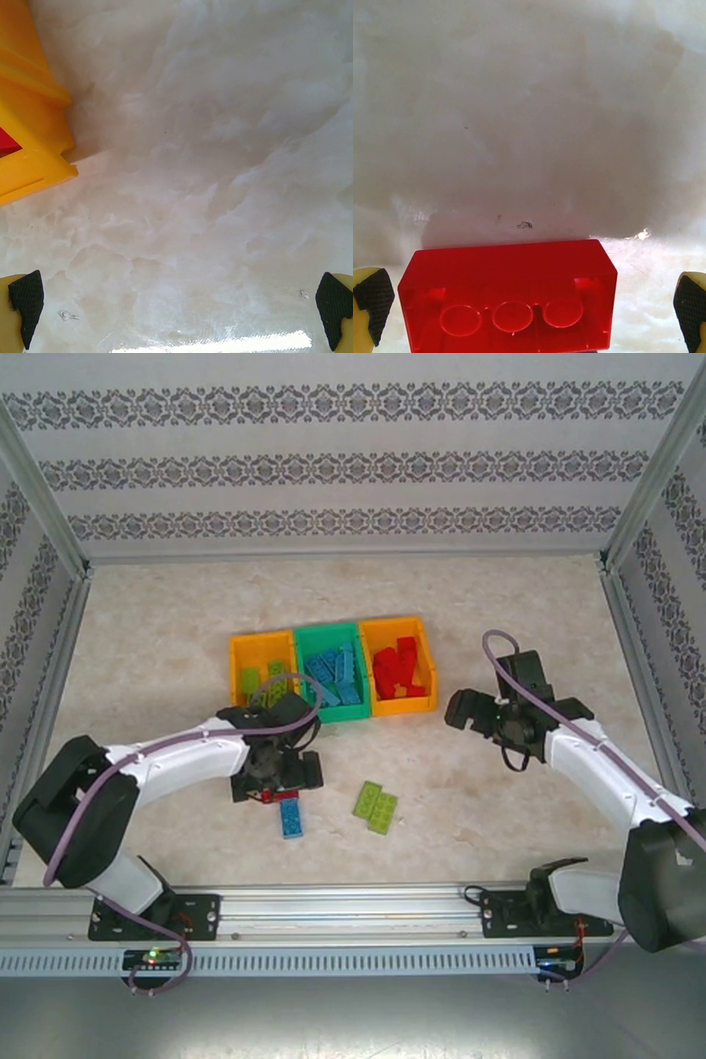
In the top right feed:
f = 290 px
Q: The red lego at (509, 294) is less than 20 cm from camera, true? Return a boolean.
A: True
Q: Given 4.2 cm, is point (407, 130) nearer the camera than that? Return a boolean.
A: False
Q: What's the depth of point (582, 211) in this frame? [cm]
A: 10.4
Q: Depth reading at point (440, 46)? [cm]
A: 8.3
